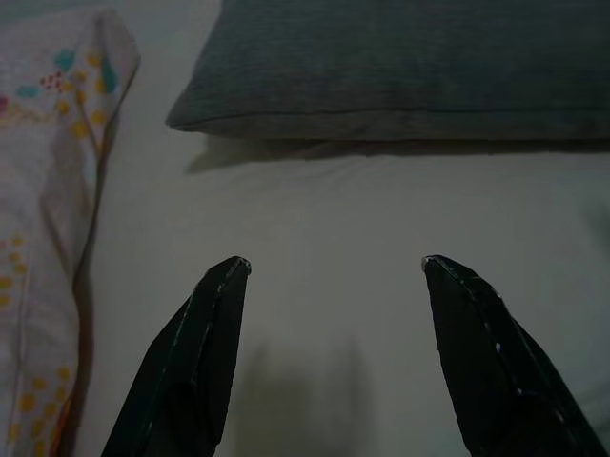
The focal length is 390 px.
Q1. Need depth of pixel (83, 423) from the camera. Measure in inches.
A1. 11.2 inches

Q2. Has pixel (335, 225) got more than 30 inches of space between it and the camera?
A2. no

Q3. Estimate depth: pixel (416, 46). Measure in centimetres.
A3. 28.1 centimetres

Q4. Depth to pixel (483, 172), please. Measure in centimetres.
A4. 34.3 centimetres

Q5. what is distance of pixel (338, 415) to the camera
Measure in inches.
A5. 10.1 inches

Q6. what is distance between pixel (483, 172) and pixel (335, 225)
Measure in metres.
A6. 0.139 metres

